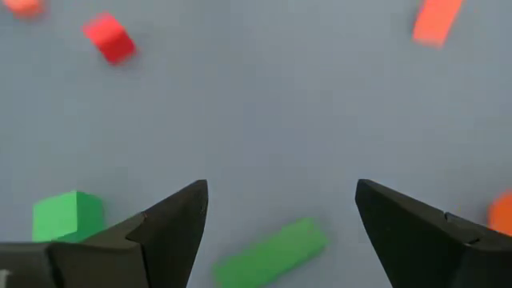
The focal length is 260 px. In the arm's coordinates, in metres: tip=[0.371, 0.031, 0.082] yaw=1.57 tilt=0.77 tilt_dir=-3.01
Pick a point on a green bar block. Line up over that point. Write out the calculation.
Green bar block: at (272, 252)
Spot straight below the gripper: (286, 217)
Gap right in the picture ≈ -0.010 m
Gap up in the picture ≈ -0.023 m
Picture right, in the arm's axes = (cos(yaw), sin(yaw)) = (cos(1.57), sin(1.57)) = (0.001, 1.000)
Picture up, in the arm's axes = (-sin(yaw), cos(yaw)) = (-1.000, 0.001)
Move = gap right * picture right + gap up * picture up = -0.010 * (0.001, 1.000) + (-0.023) * (-1.000, 0.001) = (0.023, -0.010) m
Target = tip + move = (0.371, 0.031) + (0.023, -0.010) = (0.394, 0.021) m
Distance to move = sqrt(0.023^2 + (-0.010)^2) = 0.025 m
Already lined up (within 0.02 m)? 0.025 >= 0.02, so no
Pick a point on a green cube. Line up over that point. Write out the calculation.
Green cube: at (68, 215)
Spot straight below the gripper: (286, 217)
Gap right in the picture ≈ -0.143 m
Gap up in the picture ≈ -0.002 m
Picture right, in the arm's axes = (cos(yaw), sin(yaw)) = (cos(1.57), sin(1.57)) = (0.001, 1.000)
Picture up, in the arm's axes = (-sin(yaw), cos(yaw)) = (-1.000, 0.001)
Move = gap right * picture right + gap up * picture up = -0.143 * (0.001, 1.000) + (-0.002) * (-1.000, 0.001) = (0.002, -0.143) m
Target = tip + move = (0.371, 0.031) + (0.002, -0.143) = (0.373, -0.112) m
Distance to move = sqrt(0.002^2 + (-0.143)^2) = 0.143 m
Already lined up (within 0.02 m)? 0.143 >= 0.02, so no
